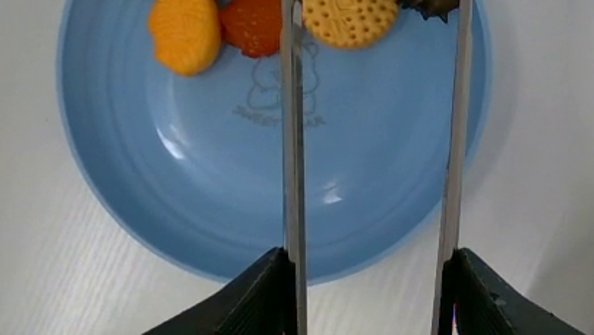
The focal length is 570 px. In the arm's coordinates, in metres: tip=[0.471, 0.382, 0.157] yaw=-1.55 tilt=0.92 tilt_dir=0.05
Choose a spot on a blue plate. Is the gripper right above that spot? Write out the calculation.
Blue plate: pixel (177, 154)
Going straight down, the gripper lands at: (380, 235)
Error right in the image ≈ -0.101 m
Error up in the image ≈ 0.038 m
Image right, in the arm's axes = (cos(yaw), sin(yaw)) = (cos(-1.55), sin(-1.55)) = (0.021, -1.000)
Image up, in the arm's axes = (-sin(yaw), cos(yaw)) = (1.000, 0.021)
Move = error right × image right + error up × image up = -0.101 × (0.021, -1.000) + 0.038 × (1.000, 0.021) = (0.036, 0.102) m
New position = tip + move = (0.471, 0.382) + (0.036, 0.102) = (0.507, 0.484) m
Distance to move = √(0.036² + 0.102²) = 0.108 m
Lined up (within 0.02 m)? 0.108 ≥ 0.02, so no
